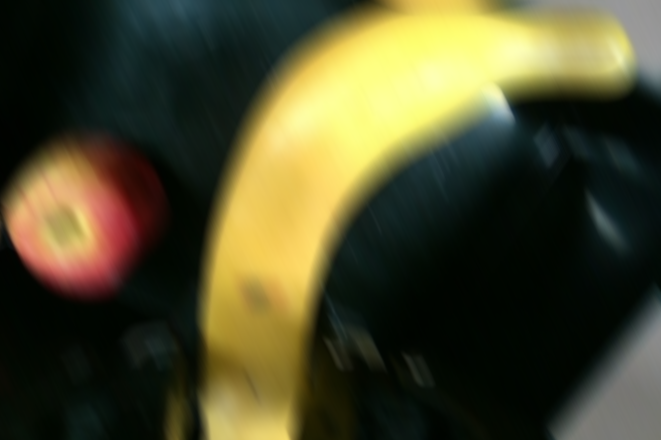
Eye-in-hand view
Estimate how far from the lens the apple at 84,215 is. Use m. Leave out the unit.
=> 0.207
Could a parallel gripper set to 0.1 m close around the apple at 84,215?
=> yes
